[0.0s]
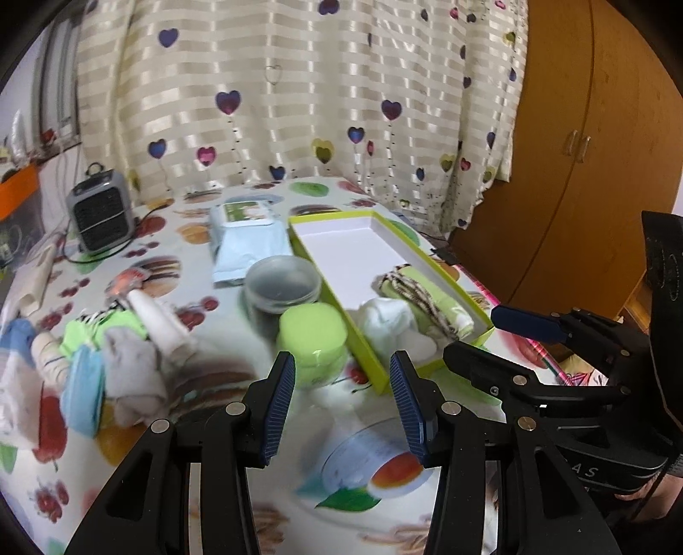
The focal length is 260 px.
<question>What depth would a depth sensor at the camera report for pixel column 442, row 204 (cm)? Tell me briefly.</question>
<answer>97 cm.</answer>
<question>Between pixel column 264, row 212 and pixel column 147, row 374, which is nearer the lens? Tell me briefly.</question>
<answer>Pixel column 147, row 374, by the look of it.</answer>
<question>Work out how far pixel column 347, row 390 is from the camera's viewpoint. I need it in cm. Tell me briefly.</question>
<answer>Estimated at 22 cm.</answer>
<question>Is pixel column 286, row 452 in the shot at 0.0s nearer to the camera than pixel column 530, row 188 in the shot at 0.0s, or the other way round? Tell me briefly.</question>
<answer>Pretty sure it's pixel column 286, row 452 in the shot at 0.0s.</answer>
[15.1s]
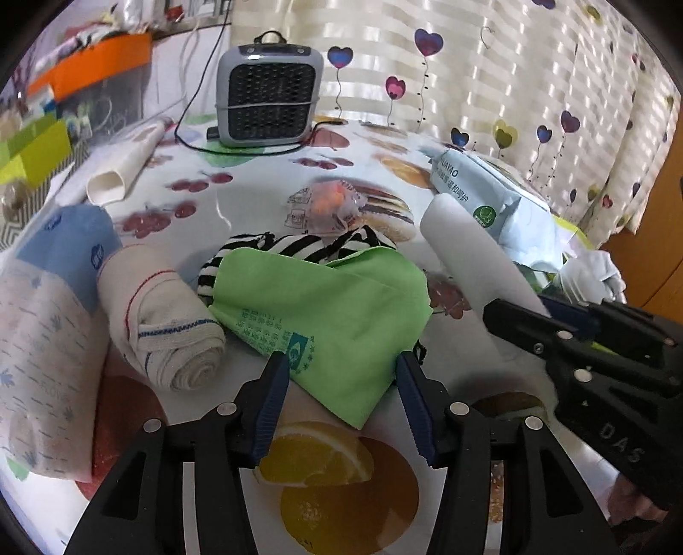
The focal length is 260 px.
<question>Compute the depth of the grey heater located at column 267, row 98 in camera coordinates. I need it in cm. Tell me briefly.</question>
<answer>Maybe 22 cm.</answer>
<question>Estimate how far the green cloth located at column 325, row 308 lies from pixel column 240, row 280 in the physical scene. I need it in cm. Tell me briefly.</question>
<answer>Best guess: 4 cm.</answer>
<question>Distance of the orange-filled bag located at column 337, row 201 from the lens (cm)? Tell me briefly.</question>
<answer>18 cm or so.</answer>
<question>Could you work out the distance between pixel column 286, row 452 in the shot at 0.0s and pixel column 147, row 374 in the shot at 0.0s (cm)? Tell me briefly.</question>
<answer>About 13 cm apart.</answer>
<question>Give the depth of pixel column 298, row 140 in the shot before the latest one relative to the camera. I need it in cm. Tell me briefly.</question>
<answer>60 cm from the camera.</answer>
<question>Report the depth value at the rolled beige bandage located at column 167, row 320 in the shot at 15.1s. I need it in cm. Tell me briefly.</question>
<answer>About 8 cm.</answer>
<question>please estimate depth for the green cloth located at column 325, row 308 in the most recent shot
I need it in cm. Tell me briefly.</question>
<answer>Depth: 12 cm.</answer>
